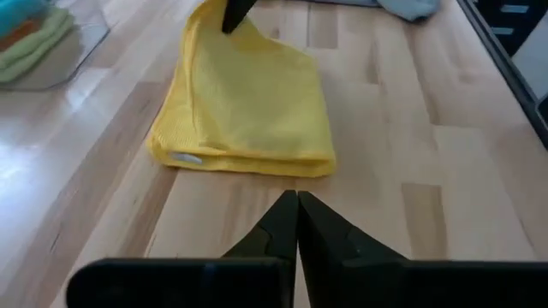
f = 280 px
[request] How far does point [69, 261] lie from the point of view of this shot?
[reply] 18.6 cm
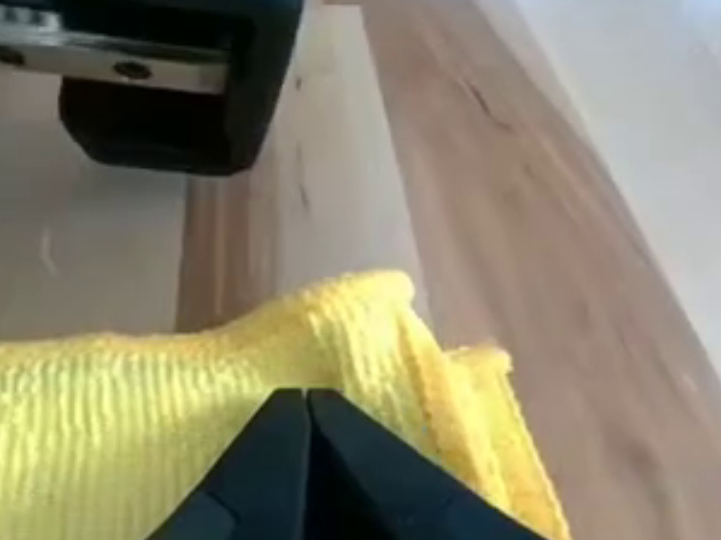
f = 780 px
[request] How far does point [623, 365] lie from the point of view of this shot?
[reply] 13.2 cm
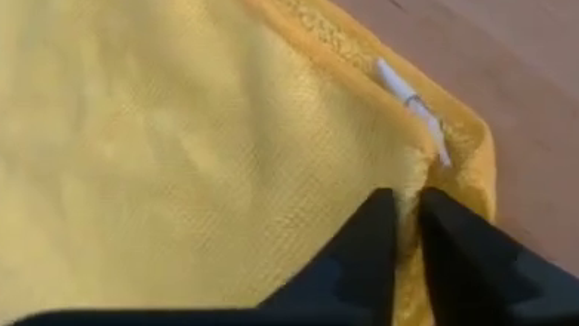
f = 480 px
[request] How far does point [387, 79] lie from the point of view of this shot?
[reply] 12.7 cm
